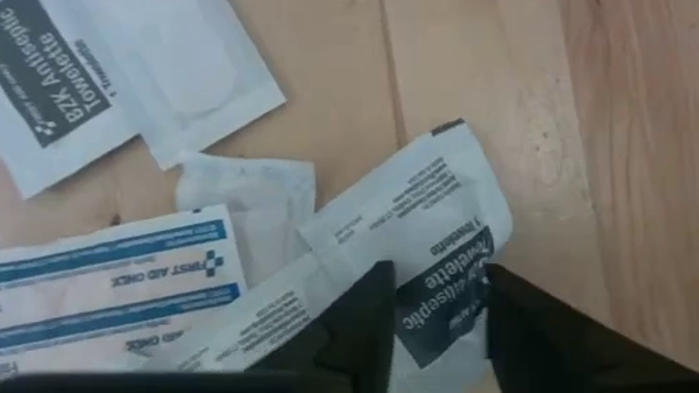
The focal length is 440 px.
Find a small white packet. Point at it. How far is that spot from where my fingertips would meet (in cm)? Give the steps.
Where the fingertips would meet: pixel (438, 279), depth ≈ 10.9 cm
Small white packet: pixel (161, 14), depth ≈ 11.2 cm
Forward = object depth - fingertip depth = 11.2 - 10.9 = 0.3 cm
Right of the fingertips ≈ -7.0 cm
Down from the fingertips ≈ -6.7 cm
Straight-line distance = sqrt(forward^2 + right^2 + down^2) = sqrt(0.3^2 + (-7.0)^2 + (-6.7)^2) = 9.7 cm
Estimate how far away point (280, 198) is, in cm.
10.9
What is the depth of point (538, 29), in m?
0.112
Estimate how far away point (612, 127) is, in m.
0.110
